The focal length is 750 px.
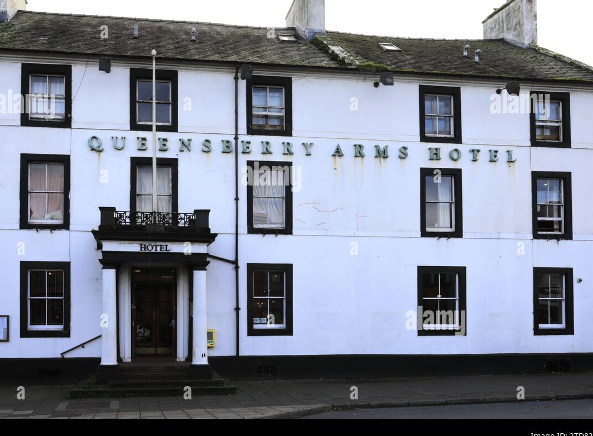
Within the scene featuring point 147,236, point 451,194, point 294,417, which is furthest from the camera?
point 451,194

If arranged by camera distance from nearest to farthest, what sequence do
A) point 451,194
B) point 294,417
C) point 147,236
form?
point 294,417, point 147,236, point 451,194

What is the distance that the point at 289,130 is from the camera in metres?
22.4

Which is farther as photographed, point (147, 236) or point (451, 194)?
point (451, 194)

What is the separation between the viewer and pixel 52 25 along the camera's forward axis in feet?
78.6

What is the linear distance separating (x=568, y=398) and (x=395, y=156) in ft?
27.8

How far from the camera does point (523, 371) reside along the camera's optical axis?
76.5 feet

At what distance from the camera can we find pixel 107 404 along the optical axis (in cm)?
1718

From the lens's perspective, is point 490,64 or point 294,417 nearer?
point 294,417

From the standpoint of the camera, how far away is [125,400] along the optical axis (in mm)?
17811

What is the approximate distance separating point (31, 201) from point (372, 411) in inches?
438

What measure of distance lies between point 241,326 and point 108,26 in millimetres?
11101

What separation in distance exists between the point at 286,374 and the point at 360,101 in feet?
27.7

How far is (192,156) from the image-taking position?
21.7m

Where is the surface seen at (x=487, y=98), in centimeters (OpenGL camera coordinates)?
(602, 376, -2381)

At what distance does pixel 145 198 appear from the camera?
21579 mm

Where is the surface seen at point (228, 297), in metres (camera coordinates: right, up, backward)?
(-1.96, -2.30, -21.64)

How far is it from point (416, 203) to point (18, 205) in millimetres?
11633

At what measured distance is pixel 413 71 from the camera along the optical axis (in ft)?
75.8

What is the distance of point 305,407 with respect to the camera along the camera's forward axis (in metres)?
16.4

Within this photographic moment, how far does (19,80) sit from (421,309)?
532 inches

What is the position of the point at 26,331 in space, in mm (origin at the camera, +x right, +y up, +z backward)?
(-7400, -3120, -20442)

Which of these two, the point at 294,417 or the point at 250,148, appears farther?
the point at 250,148
